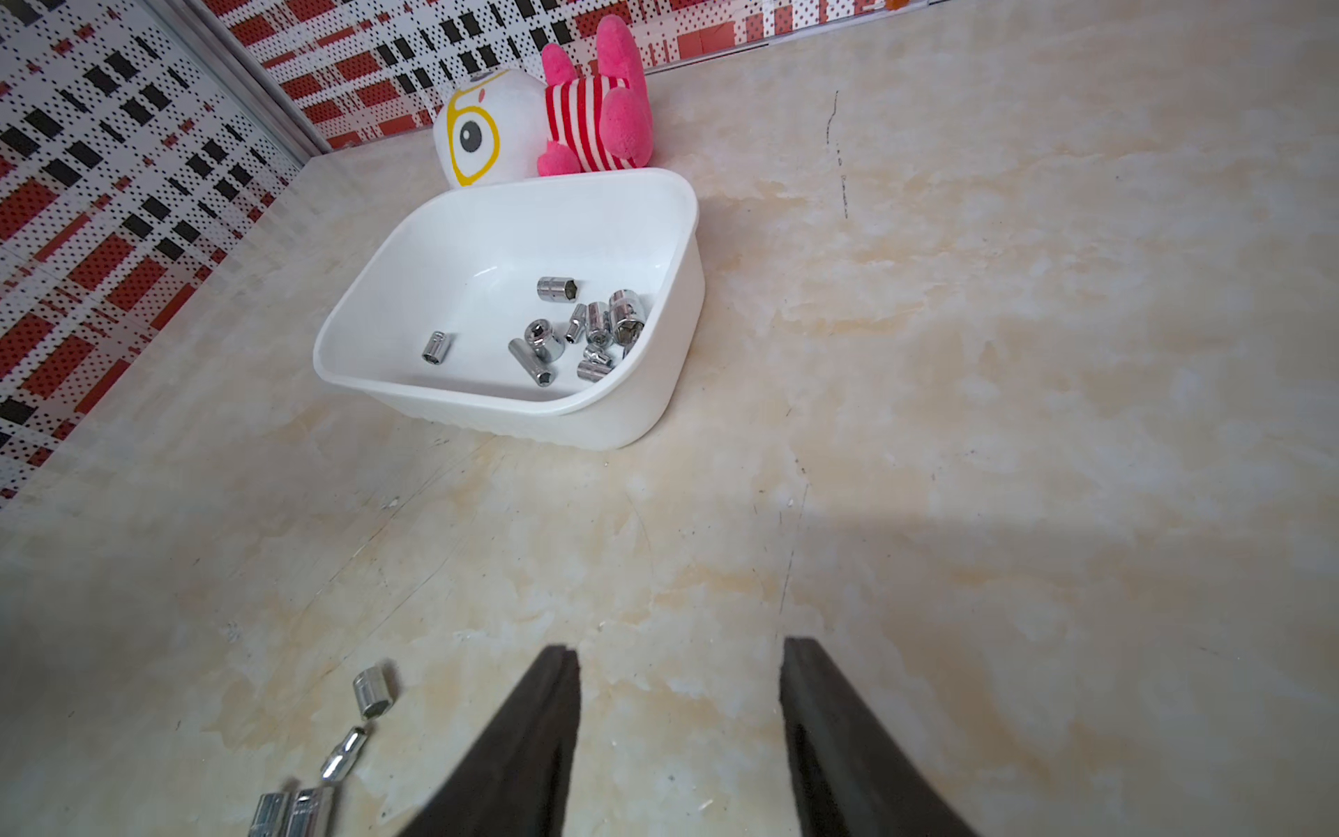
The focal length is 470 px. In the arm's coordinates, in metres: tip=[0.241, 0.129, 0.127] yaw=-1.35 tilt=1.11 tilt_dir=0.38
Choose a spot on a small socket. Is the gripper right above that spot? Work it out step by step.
Small socket: pixel (518, 347)
Where the gripper would land: (762, 728)
Error right in the picture ≈ -0.146 m
Error up in the picture ≈ 0.212 m
Picture right, in the arm's axes = (cos(yaw), sin(yaw)) = (cos(-1.35), sin(-1.35)) = (0.219, -0.976)
Picture up, in the arm's axes = (-sin(yaw), cos(yaw)) = (0.976, 0.219)
Move = error right × picture right + error up × picture up = -0.146 × (0.219, -0.976) + 0.212 × (0.976, 0.219) = (0.175, 0.189) m
Target = tip + move = (0.241, 0.129) + (0.175, 0.189) = (0.416, 0.318) m
Length of the move = √(0.175² + 0.189²) = 0.258 m
Lined up (within 0.02 m)? 0.258 ≥ 0.02, so no
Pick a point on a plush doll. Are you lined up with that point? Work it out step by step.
Plush doll: pixel (513, 129)
Where the gripper would land: (762, 728)
Error right in the picture ≈ -0.148 m
Error up in the picture ≈ 0.376 m
Picture right, in the arm's axes = (cos(yaw), sin(yaw)) = (cos(-1.35), sin(-1.35)) = (0.219, -0.976)
Picture up, in the arm's axes = (-sin(yaw), cos(yaw)) = (0.976, 0.219)
Move = error right × picture right + error up × picture up = -0.148 × (0.219, -0.976) + 0.376 × (0.976, 0.219) = (0.335, 0.227) m
Target = tip + move = (0.241, 0.129) + (0.335, 0.227) = (0.576, 0.356) m
Length of the move = √(0.335² + 0.227²) = 0.405 m
Lined up (within 0.02 m)? 0.405 ≥ 0.02, so no
